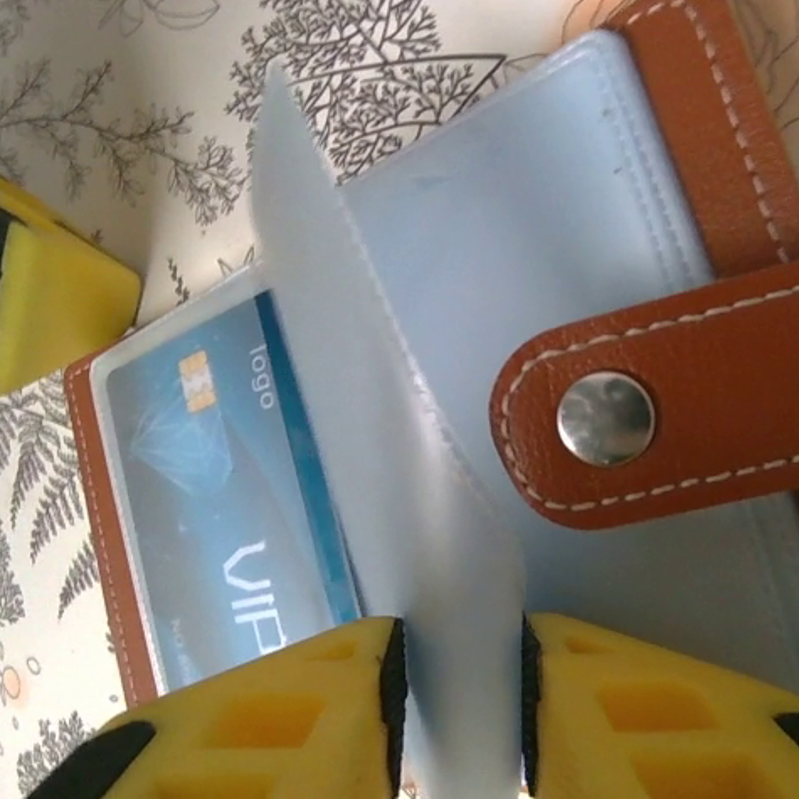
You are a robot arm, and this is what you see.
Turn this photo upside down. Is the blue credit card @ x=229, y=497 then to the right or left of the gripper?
right

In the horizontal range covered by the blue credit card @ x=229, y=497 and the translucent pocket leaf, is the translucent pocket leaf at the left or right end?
right

